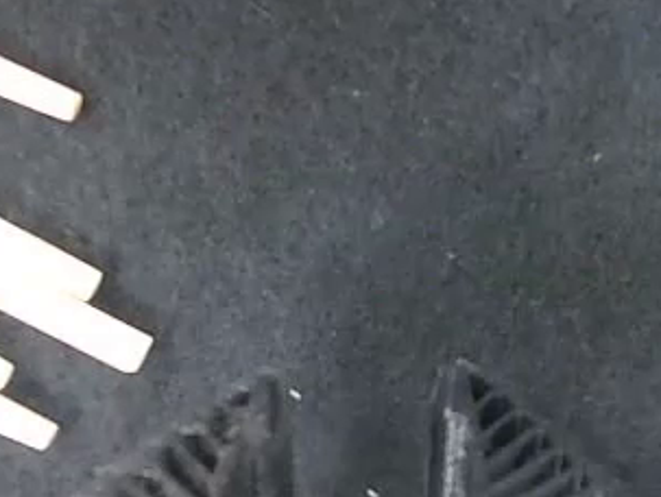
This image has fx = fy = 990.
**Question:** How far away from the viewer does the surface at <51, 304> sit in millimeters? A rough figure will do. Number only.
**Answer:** 139

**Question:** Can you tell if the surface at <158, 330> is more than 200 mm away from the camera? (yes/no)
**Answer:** No.

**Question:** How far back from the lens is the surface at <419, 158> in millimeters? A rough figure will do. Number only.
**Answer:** 139

